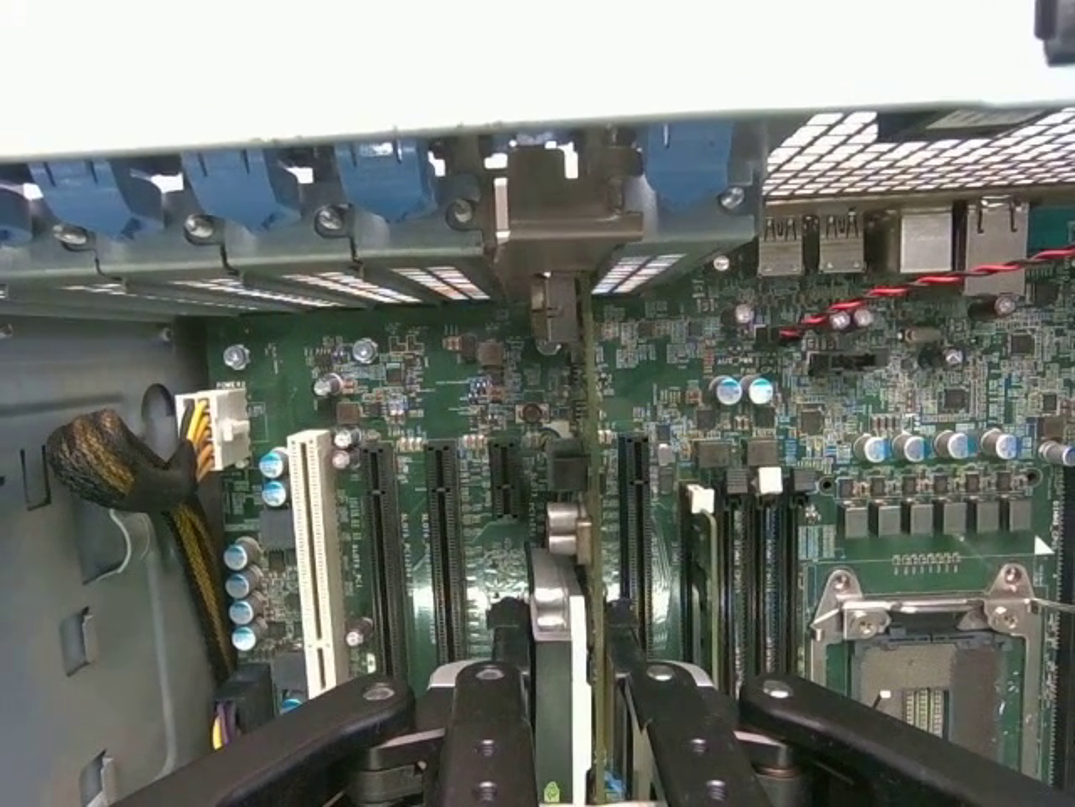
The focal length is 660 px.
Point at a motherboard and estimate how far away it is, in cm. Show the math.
Position in the image: (897, 424)
Opposite edges: (225, 521), (1062, 521)
Size in pixels = 1062 - 225 = 837 px
Actual size ≈ 27.5 cm
Distance from the camera = focal length * actual size / size in pixels = 660 * 27.5 / 837 = 21.7 cm
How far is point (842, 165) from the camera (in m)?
0.140
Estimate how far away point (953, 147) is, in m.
0.128
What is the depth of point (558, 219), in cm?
10.1
